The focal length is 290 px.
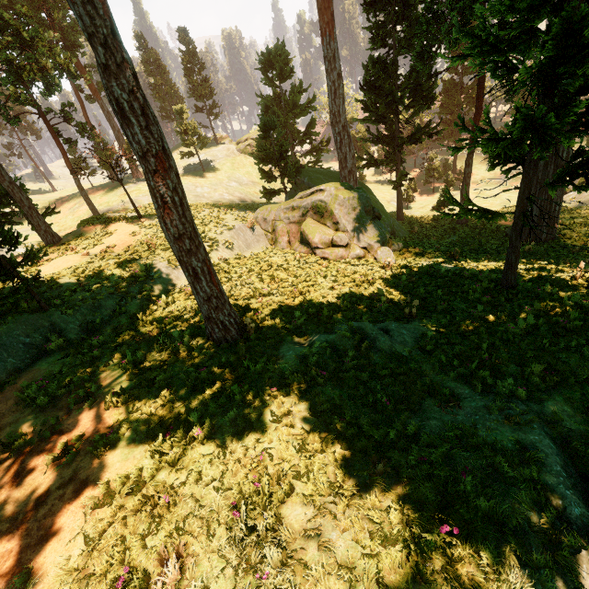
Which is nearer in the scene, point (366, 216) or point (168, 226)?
point (168, 226)

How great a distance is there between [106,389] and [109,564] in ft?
14.0

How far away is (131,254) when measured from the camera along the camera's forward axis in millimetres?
14453

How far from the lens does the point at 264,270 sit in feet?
44.5

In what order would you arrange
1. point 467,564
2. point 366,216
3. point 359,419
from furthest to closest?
point 366,216 → point 359,419 → point 467,564

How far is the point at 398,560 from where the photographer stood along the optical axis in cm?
353

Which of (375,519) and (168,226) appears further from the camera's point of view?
(168,226)

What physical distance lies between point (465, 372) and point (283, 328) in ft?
16.3

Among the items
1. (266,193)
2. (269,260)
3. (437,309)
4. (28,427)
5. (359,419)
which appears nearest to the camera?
(359,419)

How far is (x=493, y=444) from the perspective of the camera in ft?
15.4

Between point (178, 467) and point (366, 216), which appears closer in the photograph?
point (178, 467)

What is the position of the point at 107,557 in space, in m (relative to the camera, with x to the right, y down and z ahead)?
(-2.50, 3.51, 3.94)

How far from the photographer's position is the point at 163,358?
26.0ft

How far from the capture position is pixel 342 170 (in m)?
26.2

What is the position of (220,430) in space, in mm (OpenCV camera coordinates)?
(-1403, 2571, 5578)

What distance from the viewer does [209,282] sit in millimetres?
7645

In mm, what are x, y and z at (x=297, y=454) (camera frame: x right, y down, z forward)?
(55, 2722, 5020)

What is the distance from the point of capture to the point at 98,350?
871 centimetres

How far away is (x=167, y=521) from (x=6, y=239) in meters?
9.22

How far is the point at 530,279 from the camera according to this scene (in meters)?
11.9

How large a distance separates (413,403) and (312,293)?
6219 millimetres

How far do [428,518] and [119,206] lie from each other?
139 ft

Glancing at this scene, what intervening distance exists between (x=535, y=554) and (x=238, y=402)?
483 centimetres
